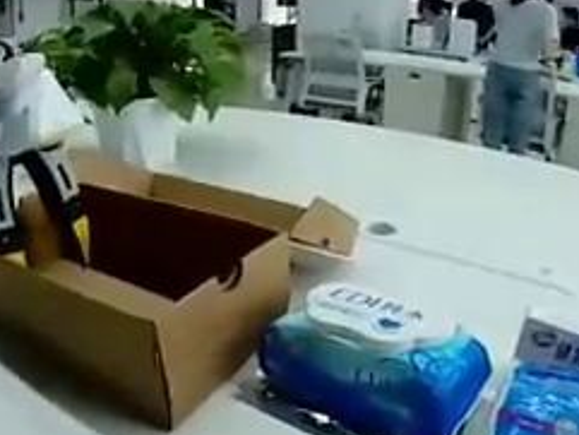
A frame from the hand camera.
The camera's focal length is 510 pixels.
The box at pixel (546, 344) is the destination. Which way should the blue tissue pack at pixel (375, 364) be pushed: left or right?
Right.
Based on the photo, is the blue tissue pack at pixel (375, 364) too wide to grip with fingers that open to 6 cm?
Yep.
